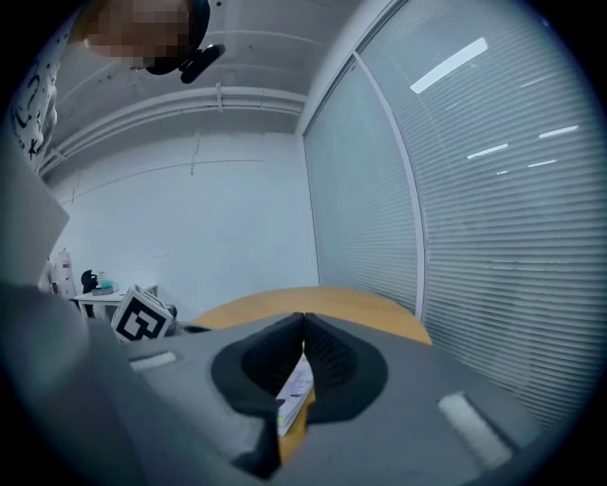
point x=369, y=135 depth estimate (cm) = 69.5
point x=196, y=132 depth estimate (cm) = 138.6
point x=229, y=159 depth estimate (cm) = 155.4
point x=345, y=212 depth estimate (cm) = 101.8
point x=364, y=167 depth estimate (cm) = 78.4
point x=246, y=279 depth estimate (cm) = 156.9
